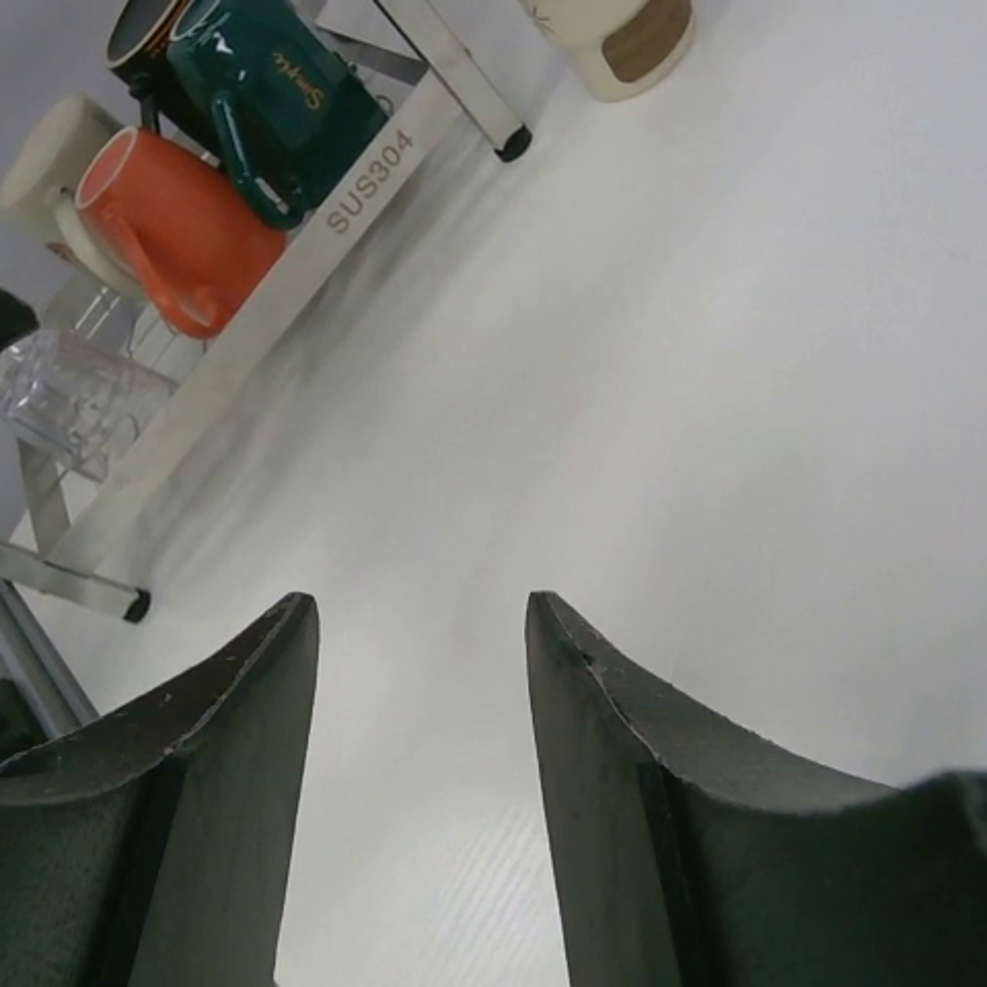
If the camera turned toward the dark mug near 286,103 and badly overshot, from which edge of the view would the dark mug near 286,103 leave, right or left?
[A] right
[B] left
[A]
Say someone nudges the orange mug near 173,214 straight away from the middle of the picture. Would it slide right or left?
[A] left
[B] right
[A]
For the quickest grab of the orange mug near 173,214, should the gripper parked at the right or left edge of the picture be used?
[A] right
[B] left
[B]
